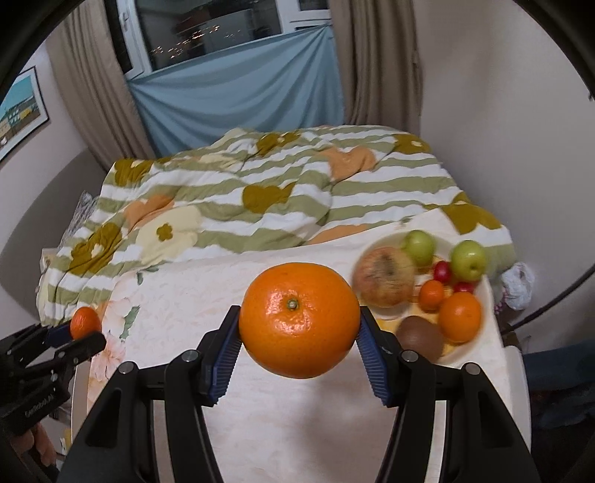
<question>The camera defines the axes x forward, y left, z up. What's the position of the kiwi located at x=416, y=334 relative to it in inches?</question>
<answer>(7.9, -4.8, -3.2)</answer>
